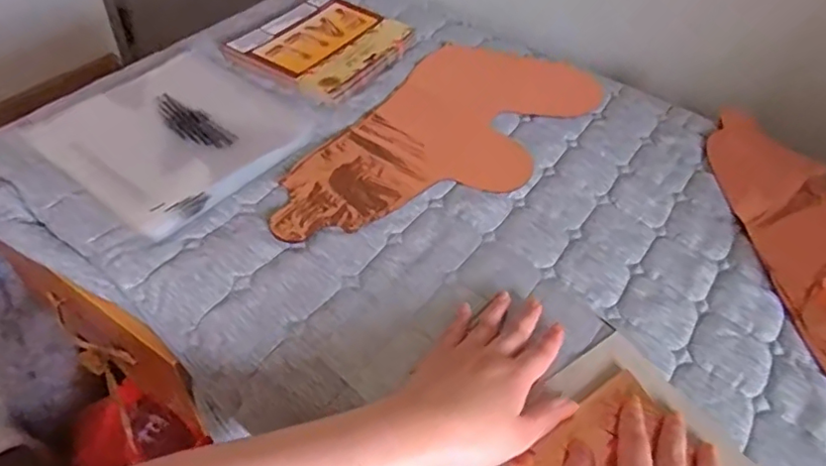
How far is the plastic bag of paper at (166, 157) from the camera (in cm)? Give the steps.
Opposite edges: (23, 136), (309, 122)
Real size ≈ 29.8 cm
Size in pixels = √((309 - 23)² + (136 - 122)²) = 286 px
Focal length ≈ 570 px
Distance from the camera = focal length × real size / size in pixels = 570 × 29.8 / 286 = 59.4 cm
